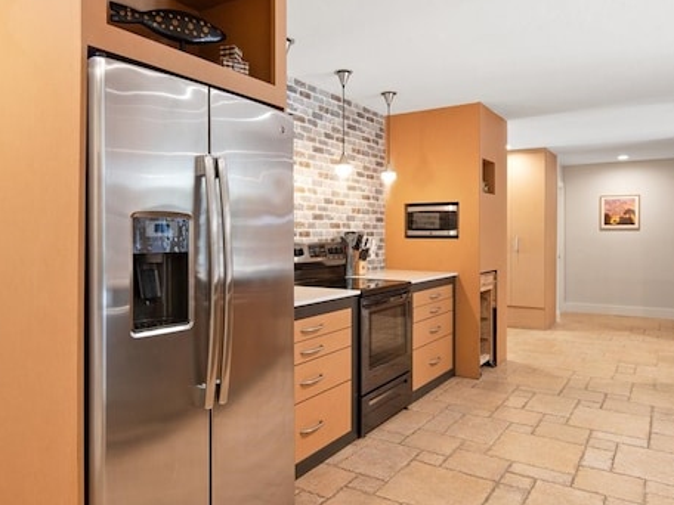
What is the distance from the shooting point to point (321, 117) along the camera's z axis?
4.28m

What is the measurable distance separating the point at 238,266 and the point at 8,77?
93 cm

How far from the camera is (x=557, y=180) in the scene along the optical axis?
8249mm

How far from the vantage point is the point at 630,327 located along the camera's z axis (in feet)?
24.5

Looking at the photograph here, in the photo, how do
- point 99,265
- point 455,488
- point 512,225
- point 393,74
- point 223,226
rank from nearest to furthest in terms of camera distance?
1. point 99,265
2. point 223,226
3. point 455,488
4. point 393,74
5. point 512,225

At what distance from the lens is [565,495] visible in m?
2.61

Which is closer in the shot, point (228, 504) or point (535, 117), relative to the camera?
point (228, 504)

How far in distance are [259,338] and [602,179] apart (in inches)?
319

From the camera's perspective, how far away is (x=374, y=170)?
196 inches

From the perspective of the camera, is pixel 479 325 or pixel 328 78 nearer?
pixel 328 78

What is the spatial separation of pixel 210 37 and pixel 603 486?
2.76m

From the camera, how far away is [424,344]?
4209 mm

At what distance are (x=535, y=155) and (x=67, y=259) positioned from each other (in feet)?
22.2

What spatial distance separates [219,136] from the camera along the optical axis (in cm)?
183

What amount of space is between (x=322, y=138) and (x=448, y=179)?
1270 mm

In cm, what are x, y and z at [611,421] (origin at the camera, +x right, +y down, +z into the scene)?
(183, 113, 366)

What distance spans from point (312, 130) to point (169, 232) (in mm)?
2656

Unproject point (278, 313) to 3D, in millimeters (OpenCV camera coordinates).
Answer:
(-229, 241, 2111)

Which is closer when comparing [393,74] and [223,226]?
[223,226]

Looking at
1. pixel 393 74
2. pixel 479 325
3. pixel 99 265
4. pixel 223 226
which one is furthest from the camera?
pixel 479 325

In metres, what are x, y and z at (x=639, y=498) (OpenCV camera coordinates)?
(1.43, 1.16, 2.59)

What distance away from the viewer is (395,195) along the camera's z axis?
5.15m

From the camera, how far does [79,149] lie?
1.46m
